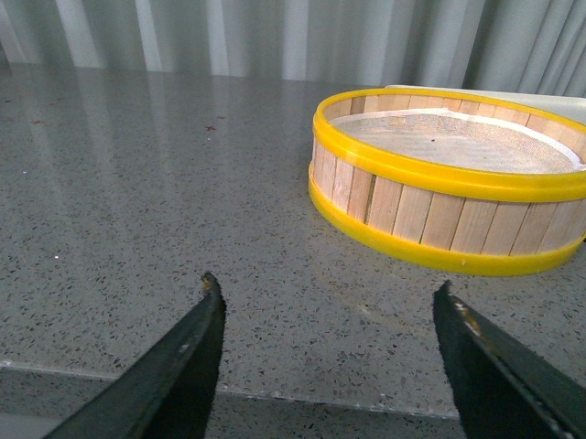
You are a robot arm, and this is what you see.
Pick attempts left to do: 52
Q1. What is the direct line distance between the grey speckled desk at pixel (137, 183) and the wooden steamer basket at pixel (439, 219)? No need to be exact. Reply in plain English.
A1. About 0.25 meters, straight-line.

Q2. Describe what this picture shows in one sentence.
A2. A round, light wooden container with yellow bands sits on a dark grey speckled surface, with two dark gripper fingers in the foreground and a pale panelled wall behind.

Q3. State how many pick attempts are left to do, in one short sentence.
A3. There are 52 pick attempts left to do.

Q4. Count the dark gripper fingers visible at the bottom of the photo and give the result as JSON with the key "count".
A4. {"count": 2}

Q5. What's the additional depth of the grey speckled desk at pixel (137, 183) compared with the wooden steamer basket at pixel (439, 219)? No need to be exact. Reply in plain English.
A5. The grey speckled desk at pixel (137, 183) is 0.10 meters farther back.

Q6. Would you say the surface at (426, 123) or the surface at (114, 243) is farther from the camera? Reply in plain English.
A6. It's the surface at (426, 123).

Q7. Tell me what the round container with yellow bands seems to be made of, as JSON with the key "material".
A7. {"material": "wood"}

